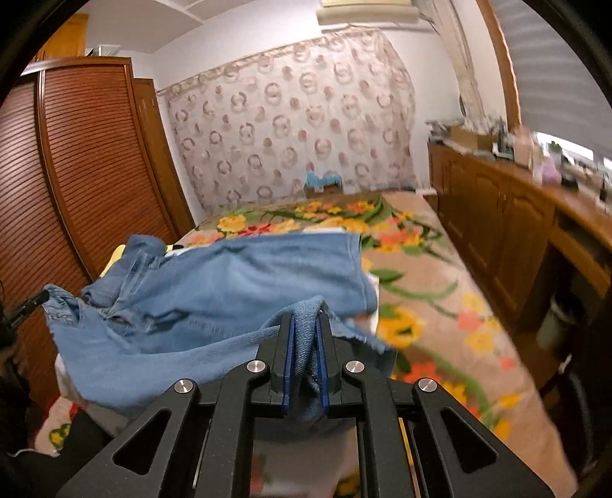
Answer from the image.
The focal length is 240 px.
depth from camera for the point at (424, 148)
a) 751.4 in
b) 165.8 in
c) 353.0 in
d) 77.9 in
d
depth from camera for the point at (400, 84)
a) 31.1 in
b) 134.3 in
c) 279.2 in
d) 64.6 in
d
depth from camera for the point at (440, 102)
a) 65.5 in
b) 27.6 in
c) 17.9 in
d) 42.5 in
a
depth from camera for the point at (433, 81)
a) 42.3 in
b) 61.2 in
b
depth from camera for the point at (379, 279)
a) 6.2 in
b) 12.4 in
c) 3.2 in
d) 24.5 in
d
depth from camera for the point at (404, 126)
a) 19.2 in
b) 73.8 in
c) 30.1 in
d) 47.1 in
b
